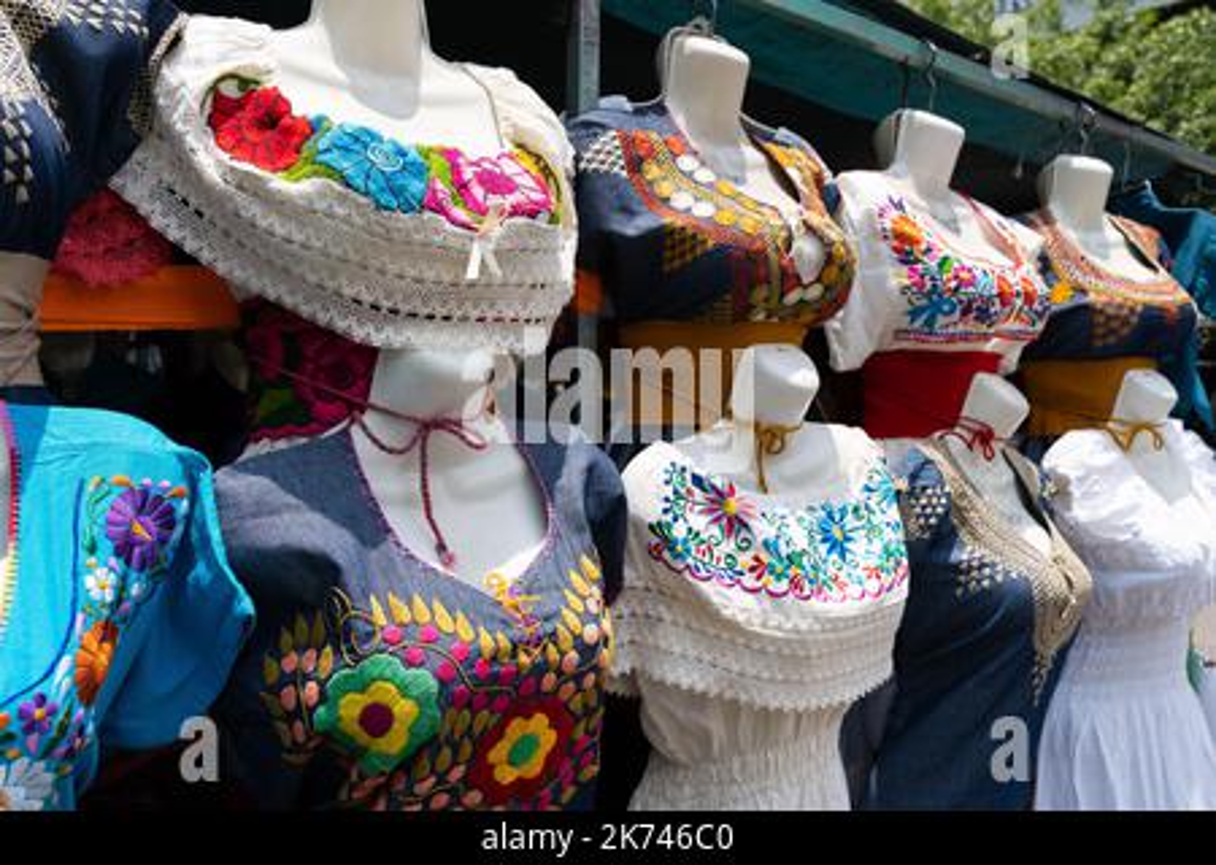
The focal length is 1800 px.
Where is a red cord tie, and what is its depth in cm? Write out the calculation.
Position in the image: (425, 463)
Edges: (412, 417), (452, 566)
Size in the image = sqrt((452 - 412)^2 + (566 - 417)^2) = 154 px
Real size ≈ 15.4 cm
Distance = focal length * real size / size in the image = 1800 * 15.4 / 154 = 180.0 cm
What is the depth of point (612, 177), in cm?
205.9
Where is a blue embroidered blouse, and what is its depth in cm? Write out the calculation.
Position in the image: (417, 641)
Edges: (260, 625), (606, 663)
Size in the image = sqrt((606 - 260)^2 + (663 - 625)^2) = 348 px
Real size ≈ 32.8 cm
Distance = focal length * real size / size in the image = 1800 * 32.8 / 348 = 169.7 cm
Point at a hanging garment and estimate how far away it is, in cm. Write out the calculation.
Position in the image: (358, 206)
Edges: (152, 136), (568, 277)
Size in the image = sqrt((568 - 152)^2 + (277 - 136)^2) = 439 px
Real size ≈ 42.1 cm
Distance = focal length * real size / size in the image = 1800 * 42.1 / 439 = 172.6 cm
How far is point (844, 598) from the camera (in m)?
2.123
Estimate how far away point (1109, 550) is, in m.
2.746
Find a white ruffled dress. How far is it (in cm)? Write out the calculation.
Position in the image: (755, 628)
Edges: (720, 809), (841, 439)
Size in the image = sqrt((841 - 720)^2 + (809 - 439)^2) = 389 px
Real size ≈ 45.0 cm
Distance = focal length * real size / size in the image = 1800 * 45.0 / 389 = 208.2 cm
